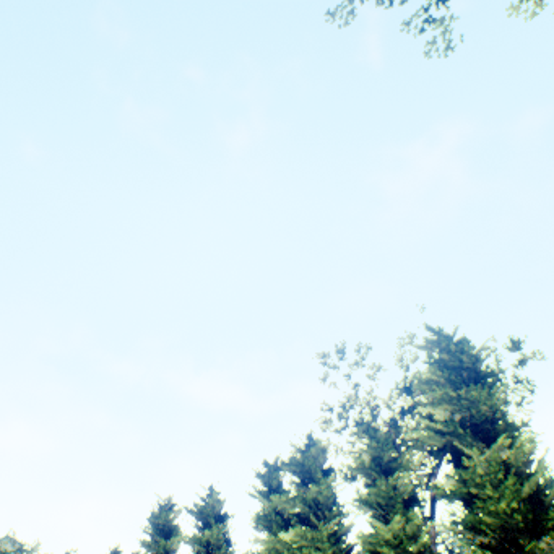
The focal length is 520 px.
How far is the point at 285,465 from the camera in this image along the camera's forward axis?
29943mm

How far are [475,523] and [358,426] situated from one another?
18.9 m

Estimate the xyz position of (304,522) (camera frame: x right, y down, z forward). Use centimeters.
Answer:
(112, 1281, 2911)

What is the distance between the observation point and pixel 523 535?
20099mm

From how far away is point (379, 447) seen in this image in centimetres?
2609

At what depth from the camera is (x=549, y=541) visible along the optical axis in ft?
64.1

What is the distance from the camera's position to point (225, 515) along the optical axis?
37.7 metres

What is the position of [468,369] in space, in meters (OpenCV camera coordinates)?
(7.75, 3.72, 23.49)

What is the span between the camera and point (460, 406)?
22.4 meters

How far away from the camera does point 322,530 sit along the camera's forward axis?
2743 cm

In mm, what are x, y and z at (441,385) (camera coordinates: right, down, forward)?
(6182, 4131, 21932)

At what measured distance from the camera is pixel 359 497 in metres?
25.5

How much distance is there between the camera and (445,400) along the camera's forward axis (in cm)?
2222

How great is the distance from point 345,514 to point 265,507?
217 inches
